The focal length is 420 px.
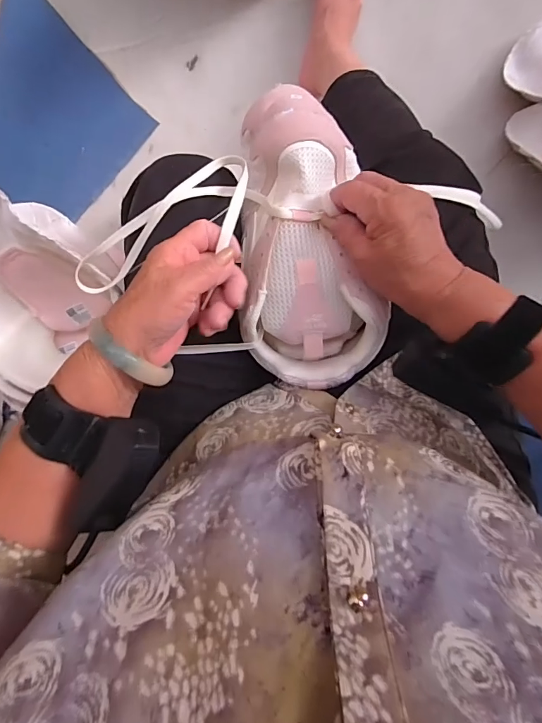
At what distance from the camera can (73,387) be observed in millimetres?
264

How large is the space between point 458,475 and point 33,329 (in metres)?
0.409

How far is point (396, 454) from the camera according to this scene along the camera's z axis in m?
0.254

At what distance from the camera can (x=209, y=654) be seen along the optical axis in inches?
7.50

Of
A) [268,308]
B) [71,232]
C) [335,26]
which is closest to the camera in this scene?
[268,308]

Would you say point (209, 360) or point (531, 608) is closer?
point (531, 608)

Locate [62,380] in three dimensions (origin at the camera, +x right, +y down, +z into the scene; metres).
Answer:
(-0.136, 0.009, 0.266)

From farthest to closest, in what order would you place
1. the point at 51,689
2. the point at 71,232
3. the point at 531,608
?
the point at 71,232 → the point at 531,608 → the point at 51,689

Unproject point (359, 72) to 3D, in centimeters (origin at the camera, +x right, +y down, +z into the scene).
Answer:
(11.7, -39.1, 51.8)

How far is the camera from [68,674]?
0.602 ft

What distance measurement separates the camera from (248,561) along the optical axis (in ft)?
0.705

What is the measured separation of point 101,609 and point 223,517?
65mm

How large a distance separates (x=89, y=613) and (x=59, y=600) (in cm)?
1.8

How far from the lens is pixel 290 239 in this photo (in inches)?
13.00

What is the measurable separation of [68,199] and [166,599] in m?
0.718

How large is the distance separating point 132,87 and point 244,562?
2.467 feet

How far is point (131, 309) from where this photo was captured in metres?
0.261

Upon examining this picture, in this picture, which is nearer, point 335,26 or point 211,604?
point 211,604

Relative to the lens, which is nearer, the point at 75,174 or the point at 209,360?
the point at 209,360

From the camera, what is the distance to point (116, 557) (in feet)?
0.732

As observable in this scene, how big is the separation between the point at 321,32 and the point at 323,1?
0.190ft

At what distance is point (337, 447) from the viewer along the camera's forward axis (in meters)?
0.242

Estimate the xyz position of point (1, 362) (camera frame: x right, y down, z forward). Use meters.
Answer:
(-0.280, -0.003, 0.416)
